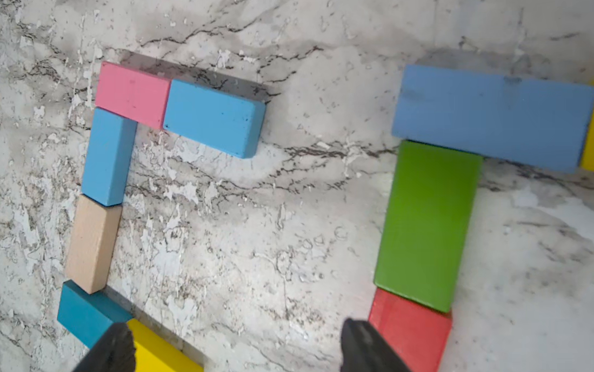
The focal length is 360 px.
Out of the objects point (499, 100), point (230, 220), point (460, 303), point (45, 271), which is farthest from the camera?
point (45, 271)

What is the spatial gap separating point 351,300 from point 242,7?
15.5 centimetres

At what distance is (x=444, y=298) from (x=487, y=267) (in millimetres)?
23

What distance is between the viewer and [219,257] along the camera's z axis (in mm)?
216

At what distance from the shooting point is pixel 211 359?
226 millimetres

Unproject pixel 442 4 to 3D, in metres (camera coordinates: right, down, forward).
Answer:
(0.062, -0.074, 0.164)

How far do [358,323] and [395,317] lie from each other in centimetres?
7.4

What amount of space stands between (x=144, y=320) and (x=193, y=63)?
0.163 meters

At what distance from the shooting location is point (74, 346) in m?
0.270

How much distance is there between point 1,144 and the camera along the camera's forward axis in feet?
0.931

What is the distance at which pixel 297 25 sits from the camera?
185 millimetres

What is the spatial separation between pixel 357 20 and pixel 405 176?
72 mm

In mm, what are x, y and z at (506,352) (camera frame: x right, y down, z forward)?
(82, 61, 175)

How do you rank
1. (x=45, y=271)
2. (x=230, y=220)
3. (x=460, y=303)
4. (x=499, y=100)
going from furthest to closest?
1. (x=45, y=271)
2. (x=230, y=220)
3. (x=460, y=303)
4. (x=499, y=100)

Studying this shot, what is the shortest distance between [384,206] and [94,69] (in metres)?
0.211

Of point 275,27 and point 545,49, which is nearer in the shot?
point 545,49

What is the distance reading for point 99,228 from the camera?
0.230 metres

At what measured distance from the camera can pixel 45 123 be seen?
0.855 feet

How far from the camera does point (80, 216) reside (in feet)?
0.768

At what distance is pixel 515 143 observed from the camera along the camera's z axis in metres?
0.150

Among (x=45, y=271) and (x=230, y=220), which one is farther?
(x=45, y=271)

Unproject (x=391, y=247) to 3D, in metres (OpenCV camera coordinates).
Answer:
(0.038, 0.023, 0.169)

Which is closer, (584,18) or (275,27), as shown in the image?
(584,18)
